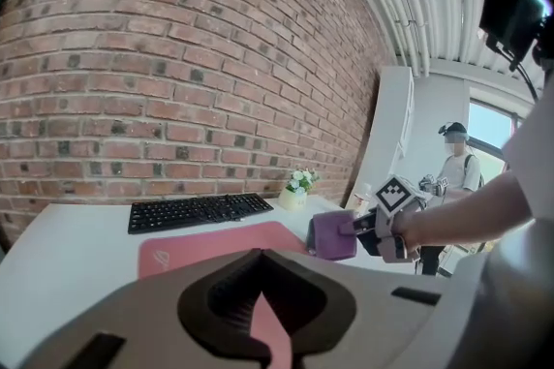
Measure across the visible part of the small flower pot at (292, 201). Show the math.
Physical span: about 11.6 cm
Opposite edges: (279, 197), (305, 203)
Apparent span = sqrt((305 - 279)^2 + (203 - 197)^2) = 27 px
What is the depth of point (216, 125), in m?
0.446
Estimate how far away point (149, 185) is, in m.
0.389
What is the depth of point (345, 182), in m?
1.217
